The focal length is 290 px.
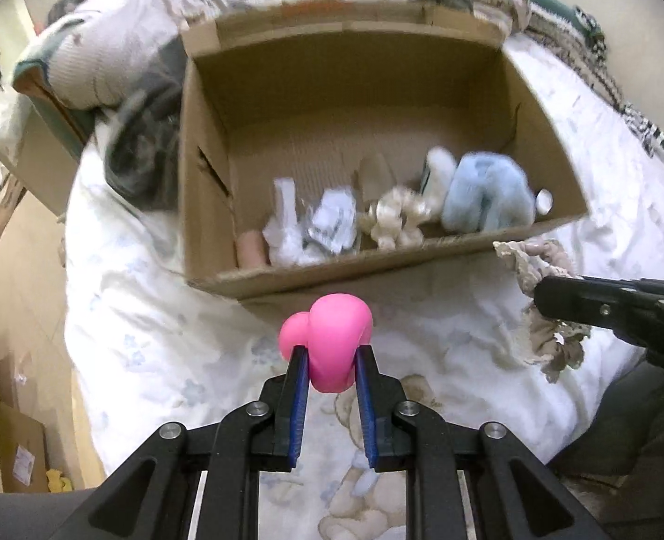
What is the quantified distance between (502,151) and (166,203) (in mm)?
341

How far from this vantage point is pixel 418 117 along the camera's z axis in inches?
10.66

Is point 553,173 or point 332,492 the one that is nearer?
point 332,492

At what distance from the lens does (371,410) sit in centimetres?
7.7

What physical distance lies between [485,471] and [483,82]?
329 mm

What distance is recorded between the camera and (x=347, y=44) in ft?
0.597

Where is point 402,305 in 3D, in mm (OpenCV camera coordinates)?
(54, 27, 216)

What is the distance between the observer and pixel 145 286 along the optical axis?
214mm

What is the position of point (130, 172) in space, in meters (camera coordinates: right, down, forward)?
(-0.208, -0.103, 0.233)

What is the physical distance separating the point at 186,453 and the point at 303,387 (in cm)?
4.5

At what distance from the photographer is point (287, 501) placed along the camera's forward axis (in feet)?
0.506

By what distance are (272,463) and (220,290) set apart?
115 millimetres

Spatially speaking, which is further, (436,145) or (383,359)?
(436,145)

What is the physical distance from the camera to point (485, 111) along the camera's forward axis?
0.796 ft

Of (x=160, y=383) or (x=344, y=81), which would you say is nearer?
(x=160, y=383)

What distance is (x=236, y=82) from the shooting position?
19.9 centimetres

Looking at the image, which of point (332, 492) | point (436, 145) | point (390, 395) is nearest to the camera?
point (390, 395)

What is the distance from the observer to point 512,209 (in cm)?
17.7

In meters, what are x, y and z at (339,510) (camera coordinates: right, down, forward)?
(0.005, 0.169, 0.151)

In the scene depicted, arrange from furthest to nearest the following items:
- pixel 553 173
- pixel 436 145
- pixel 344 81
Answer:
pixel 436 145
pixel 344 81
pixel 553 173

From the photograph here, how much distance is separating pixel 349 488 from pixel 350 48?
336mm

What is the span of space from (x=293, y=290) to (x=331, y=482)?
0.146 m

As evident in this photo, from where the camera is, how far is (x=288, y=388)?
0.085 m
